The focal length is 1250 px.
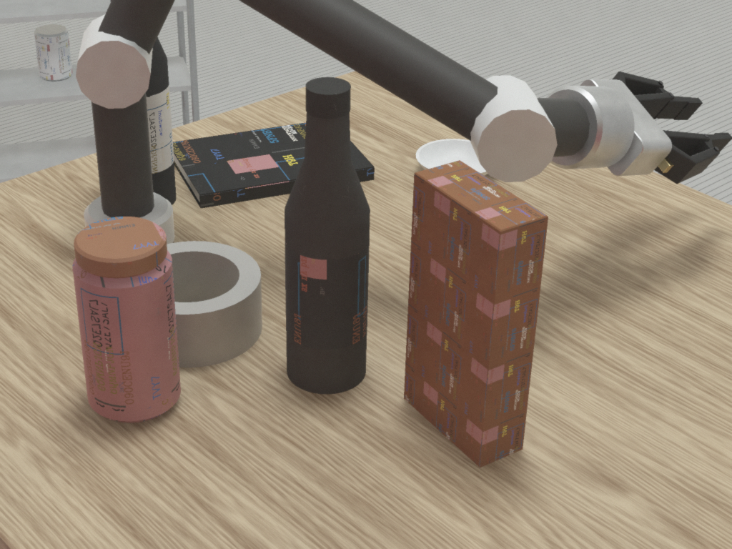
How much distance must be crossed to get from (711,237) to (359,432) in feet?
1.414

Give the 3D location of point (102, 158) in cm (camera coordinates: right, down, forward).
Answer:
(-22.0, -9.7, 104.5)

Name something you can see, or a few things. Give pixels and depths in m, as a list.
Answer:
- jar (126, 318): 0.835 m
- bottle (327, 251): 0.858 m

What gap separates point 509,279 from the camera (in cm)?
78.1

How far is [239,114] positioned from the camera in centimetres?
134.5

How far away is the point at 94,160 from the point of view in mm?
1243

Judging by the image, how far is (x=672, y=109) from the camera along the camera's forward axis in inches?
43.10

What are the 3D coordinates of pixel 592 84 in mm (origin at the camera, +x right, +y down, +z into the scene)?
(183, -153, 1007)

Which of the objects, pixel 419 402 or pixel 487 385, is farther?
pixel 419 402

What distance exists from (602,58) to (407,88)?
3.265 metres

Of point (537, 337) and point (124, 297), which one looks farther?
point (537, 337)

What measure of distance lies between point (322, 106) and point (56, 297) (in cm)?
33.2

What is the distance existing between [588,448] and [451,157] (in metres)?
0.455

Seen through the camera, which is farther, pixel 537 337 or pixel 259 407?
pixel 537 337

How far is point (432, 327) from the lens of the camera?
85.5cm

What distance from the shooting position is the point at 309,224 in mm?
851

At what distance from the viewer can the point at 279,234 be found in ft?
3.686

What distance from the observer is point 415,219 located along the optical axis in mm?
836
